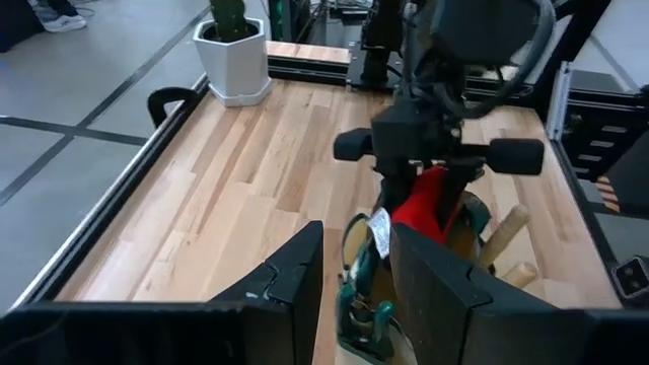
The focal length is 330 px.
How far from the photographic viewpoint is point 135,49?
8.605 feet

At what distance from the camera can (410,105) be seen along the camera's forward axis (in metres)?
0.267

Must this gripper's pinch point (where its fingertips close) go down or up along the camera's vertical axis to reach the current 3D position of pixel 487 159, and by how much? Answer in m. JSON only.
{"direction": "up", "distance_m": 0.040}

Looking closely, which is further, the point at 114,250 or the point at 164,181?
the point at 164,181

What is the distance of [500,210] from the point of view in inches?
20.83

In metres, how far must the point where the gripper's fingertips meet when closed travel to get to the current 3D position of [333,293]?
0.342

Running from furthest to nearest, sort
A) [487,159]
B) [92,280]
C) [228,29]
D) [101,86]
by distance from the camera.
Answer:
[101,86]
[228,29]
[92,280]
[487,159]

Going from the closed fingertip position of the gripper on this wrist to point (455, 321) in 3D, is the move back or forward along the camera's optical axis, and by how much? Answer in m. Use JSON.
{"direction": "back", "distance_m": 0.047}

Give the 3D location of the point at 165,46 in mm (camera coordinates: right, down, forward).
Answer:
(-1323, -1146, 2680)

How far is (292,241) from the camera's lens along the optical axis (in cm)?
8.8

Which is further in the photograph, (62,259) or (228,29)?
(228,29)

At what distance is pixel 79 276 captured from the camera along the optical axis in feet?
1.415

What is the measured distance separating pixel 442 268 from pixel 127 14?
3.914 m

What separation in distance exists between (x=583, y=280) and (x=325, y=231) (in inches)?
14.41

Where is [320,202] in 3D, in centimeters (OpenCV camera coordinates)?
(-0.9, 2.7, 53.1)

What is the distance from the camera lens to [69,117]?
2.003 m

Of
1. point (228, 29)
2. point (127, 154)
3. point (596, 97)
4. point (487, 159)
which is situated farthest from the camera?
point (127, 154)

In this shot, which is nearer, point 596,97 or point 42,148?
point 596,97

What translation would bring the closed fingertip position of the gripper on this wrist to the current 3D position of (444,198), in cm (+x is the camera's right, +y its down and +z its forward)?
(9.3, -0.8, 17.8)

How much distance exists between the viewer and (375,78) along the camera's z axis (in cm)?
74.1

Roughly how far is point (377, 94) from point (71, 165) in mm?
1766

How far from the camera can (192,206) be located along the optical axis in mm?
518

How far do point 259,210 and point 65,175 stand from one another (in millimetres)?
1702

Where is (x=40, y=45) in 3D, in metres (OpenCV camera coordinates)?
(-2.292, -1.122, 2.600)

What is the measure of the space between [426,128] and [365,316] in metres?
0.170

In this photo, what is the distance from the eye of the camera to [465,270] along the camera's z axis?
0.071 m

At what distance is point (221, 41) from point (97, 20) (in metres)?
3.235
